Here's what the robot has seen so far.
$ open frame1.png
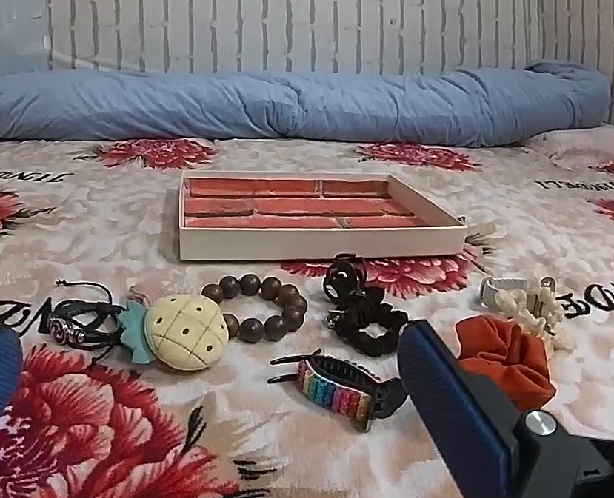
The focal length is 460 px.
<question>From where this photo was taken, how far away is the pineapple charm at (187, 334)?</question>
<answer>About 289 mm</answer>
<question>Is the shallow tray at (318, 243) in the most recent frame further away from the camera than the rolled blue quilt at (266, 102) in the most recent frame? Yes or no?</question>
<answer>No</answer>
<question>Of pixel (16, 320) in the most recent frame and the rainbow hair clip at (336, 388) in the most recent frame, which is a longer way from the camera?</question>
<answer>Pixel (16, 320) in the most recent frame</answer>
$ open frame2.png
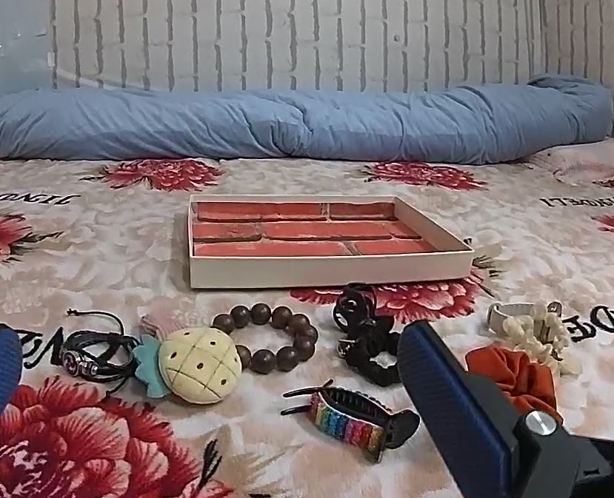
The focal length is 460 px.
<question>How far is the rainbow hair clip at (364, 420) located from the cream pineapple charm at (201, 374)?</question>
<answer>About 110 mm</answer>
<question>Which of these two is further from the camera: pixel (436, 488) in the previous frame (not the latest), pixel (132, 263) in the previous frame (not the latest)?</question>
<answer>Pixel (132, 263) in the previous frame (not the latest)</answer>
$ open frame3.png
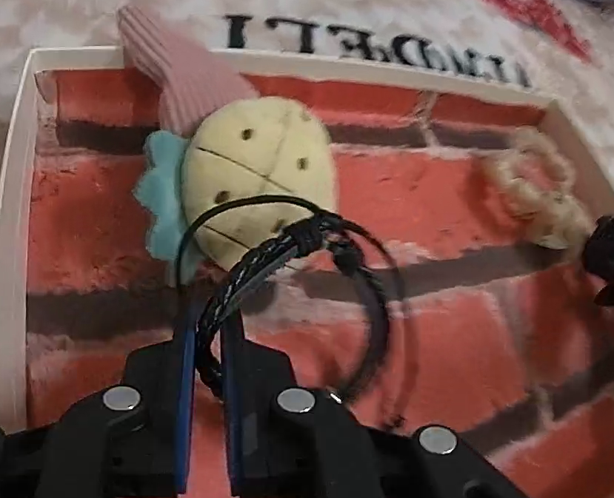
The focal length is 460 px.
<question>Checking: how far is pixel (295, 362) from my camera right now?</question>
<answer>About 156 mm</answer>
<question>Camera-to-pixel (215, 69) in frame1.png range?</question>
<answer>About 1394 mm</answer>
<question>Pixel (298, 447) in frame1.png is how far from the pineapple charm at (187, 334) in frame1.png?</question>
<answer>About 104 mm</answer>
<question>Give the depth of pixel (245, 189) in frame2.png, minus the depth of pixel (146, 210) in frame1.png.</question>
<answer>263 mm</answer>
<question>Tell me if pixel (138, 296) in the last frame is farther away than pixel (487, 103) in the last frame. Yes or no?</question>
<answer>No</answer>
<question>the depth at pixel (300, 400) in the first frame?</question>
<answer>About 286 mm</answer>
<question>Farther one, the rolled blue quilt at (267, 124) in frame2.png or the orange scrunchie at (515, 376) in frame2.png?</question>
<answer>The rolled blue quilt</answer>
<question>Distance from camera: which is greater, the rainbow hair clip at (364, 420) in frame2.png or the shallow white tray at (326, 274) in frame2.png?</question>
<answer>The shallow white tray</answer>
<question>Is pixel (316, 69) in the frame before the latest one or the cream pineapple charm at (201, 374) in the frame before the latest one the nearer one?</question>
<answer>The cream pineapple charm at (201, 374) in the frame before the latest one</answer>
